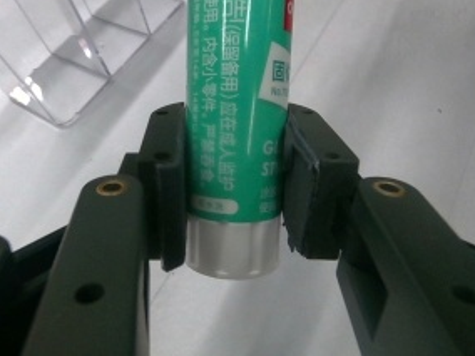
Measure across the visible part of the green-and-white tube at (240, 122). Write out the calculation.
True size: about 2.6 cm
Endpoints: (188, 121), (284, 124)
Size in the image = sqrt((284 - 188)^2 + (124 - 121)^2) = 96 px
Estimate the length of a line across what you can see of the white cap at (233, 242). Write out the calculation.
True size: about 1.6 cm
Endpoints: (233, 278), (234, 223)
Size in the image = sqrt((234 - 233)^2 + (278 - 223)^2) = 55 px
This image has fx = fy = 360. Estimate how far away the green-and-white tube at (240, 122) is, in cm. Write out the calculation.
Depth = focal length * true size / size in the image = 360 * 2.6 / 96 = 9.8 cm
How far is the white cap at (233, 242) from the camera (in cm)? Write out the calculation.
Depth = focal length * true size / size in the image = 360 * 1.6 / 55 = 10.5 cm
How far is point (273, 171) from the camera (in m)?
0.100
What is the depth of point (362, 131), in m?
0.179
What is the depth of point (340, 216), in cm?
8.7
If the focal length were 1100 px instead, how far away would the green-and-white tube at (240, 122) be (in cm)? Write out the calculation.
Depth = focal length * true size / size in the image = 1100 * 2.6 / 96 = 29.8 cm
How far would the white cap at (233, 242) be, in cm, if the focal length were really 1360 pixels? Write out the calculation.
Depth = focal length * true size / size in the image = 1360 * 1.6 / 55 = 39.6 cm
